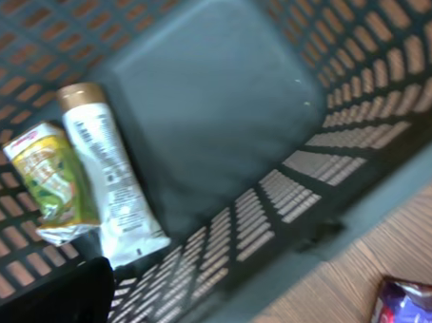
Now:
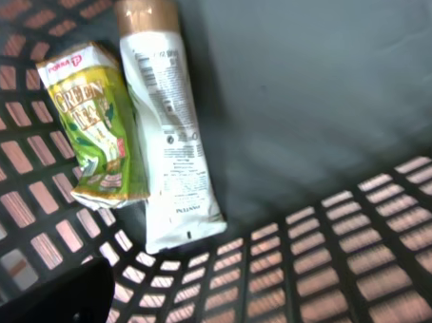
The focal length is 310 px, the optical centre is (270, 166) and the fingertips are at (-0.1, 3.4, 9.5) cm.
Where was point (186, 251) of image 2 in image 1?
[140, 268]
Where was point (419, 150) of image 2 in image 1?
[296, 146]
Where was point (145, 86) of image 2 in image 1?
[84, 143]
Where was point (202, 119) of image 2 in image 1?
[135, 160]
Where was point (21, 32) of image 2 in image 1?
out of view
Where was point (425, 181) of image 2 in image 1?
[305, 168]
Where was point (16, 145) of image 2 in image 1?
out of view
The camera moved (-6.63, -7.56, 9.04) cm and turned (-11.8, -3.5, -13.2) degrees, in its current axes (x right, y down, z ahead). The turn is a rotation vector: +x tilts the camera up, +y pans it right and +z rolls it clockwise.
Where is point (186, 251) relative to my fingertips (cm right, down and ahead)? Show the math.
Match in image 1: (140, 268)
Lens distortion: small
With the camera's turn undone = (140, 268) rotated by (11.8, 3.5, 13.2) degrees = (154, 172)
Shift in y = 172 − 251 = -79 px
Pixels from centre = 172 − 166 = 6 px
Depth = (focal length × move down − pixels from centre × move ahead) ÷ shift = (310 × (-7.56) − 6 × 9.04) ÷ (-79) = (-2343.6 − 54.24) ÷ (-79) = -2397.84 ÷ (-79) = 30.4 cm
Right of the camera = (x − centre x) × depth ÷ focal length = (186 − 270) × 30.4 ÷ 310 = -8.2 cm
Down from the camera = (y − centre y) × depth ÷ focal length = (251 − 166) × 30.4 ÷ 310 = 8.3 cm
Offset = (right, down, depth) − fingertips = (-8.2, 8.3, 30.4) − (-0.1, 3.4, 9.5) = (-8.1, 4.9, 20.9) cm
If I closed now, would that point be between the fingertips? no
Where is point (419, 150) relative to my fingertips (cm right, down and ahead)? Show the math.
Match in image 1: (296, 146)
Lens distortion: small
With the camera's turn undone = (296, 146) rotated by (11.8, 3.5, 13.2) degrees = (328, 89)
Shift in x = 328 − 419 = -91 px
Pixels from centre = 328 − 270 = 58 px
Depth = (focal length × move right − pixels from centre × move ahead) ÷ shift = (310 × (-6.63) − 58 × 9.04) ÷ (-91) = (-2055.3 − 524.32) ÷ (-91) = -2579.62 ÷ (-91) = 28.3 cm
Right of the camera = (x − centre x) × depth ÷ focal length = (419 − 270) × 28.3 ÷ 310 = 13.6 cm
Down from the camera = (y − centre y) × depth ÷ focal length = (150 − 166) × 28.3 ÷ 310 = -1.5 cm
Offset = (right, down, depth) − fingertips = (13.6, -1.5, 28.3) − (-0.1, 3.4, 9.5) = (13.7, -4.9, 18.8) cm
If I closed now, would that point be between the fingertips? no
